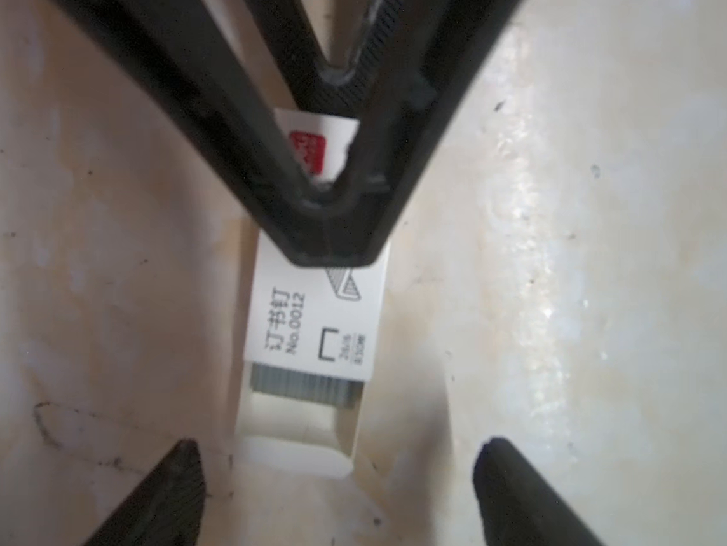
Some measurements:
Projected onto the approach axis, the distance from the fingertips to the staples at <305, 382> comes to 1.6 cm.
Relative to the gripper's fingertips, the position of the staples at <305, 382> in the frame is higher.
